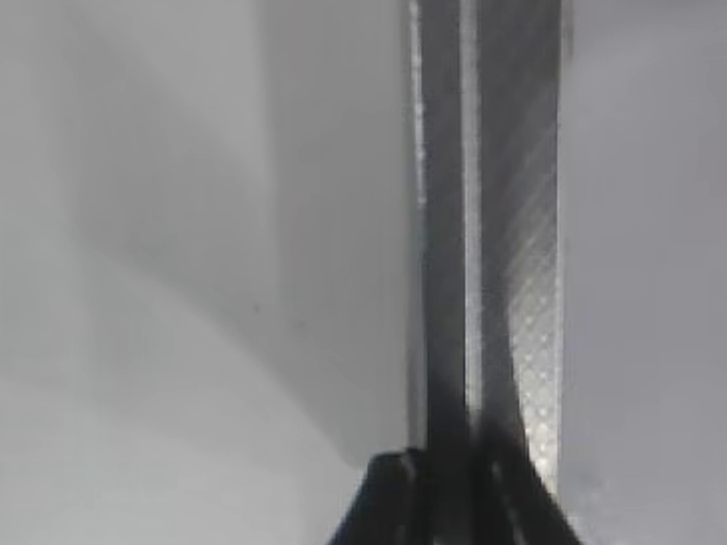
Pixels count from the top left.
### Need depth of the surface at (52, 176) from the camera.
11 centimeters

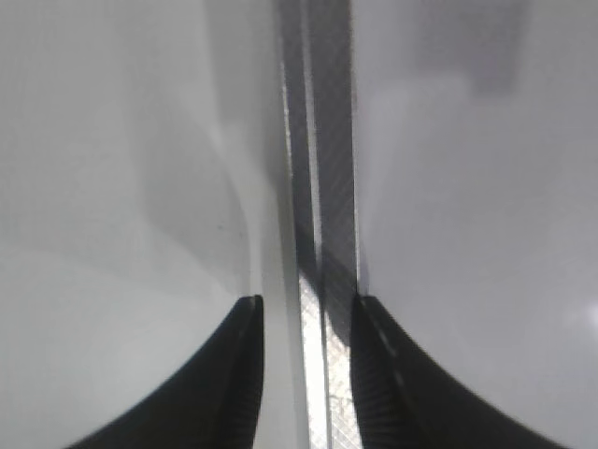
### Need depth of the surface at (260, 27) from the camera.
11 centimeters

